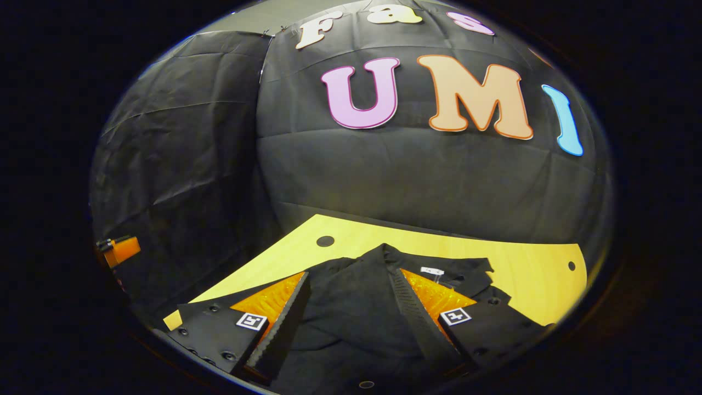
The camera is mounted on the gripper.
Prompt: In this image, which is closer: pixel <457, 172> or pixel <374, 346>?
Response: It's pixel <374, 346>.

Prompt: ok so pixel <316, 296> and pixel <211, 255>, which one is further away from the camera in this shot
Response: I think pixel <211, 255>.

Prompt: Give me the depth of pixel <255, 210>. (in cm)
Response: Estimated at 91.7 cm.

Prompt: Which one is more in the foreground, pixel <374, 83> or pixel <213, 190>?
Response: Pixel <374, 83>.

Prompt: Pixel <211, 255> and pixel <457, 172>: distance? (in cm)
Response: Looks like 115.1 cm.

